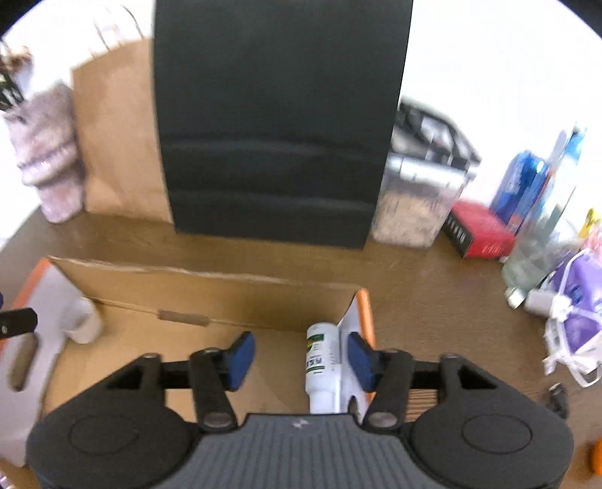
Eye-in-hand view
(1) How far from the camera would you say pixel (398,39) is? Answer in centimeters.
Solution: About 16.9 cm
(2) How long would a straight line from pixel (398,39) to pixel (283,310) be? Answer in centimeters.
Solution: About 26.6 cm
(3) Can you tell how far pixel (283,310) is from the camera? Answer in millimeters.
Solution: About 241 mm
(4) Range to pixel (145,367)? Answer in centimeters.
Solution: About 7.8 cm
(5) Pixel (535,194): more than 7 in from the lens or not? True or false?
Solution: True
